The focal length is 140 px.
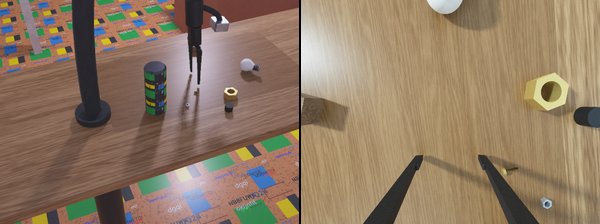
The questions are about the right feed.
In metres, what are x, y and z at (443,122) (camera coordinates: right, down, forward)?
(-0.007, 0.011, 0.148)

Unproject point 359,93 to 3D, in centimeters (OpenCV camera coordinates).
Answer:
(-9.5, -2.0, 14.3)

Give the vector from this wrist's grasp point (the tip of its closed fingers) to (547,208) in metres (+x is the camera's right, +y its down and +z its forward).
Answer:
(0.108, 0.060, 0.008)

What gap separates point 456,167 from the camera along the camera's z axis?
0.152m

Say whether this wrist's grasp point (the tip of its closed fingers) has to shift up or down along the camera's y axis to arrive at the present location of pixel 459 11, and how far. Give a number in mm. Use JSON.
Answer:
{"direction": "up", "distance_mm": 150}

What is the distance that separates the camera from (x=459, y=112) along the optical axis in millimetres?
148

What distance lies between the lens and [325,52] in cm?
14.0

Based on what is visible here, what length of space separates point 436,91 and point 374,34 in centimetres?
8.5

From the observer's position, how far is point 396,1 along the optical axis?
0.139 meters

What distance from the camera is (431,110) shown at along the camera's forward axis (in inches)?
5.79

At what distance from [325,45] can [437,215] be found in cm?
21.6

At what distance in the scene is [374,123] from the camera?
146 mm

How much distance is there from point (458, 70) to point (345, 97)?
0.122 metres

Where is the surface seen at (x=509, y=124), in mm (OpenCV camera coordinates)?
(65, 14, 151)

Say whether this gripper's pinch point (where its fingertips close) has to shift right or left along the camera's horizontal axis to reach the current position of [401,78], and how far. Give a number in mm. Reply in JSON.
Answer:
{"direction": "left", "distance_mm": 51}

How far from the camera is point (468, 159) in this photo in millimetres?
152

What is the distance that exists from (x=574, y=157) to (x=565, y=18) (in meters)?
0.152

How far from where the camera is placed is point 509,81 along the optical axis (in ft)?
0.485

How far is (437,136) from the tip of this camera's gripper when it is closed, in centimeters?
2.6

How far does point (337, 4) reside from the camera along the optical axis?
0.451 feet

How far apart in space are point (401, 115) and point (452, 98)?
58 mm

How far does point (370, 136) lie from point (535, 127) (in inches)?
7.06
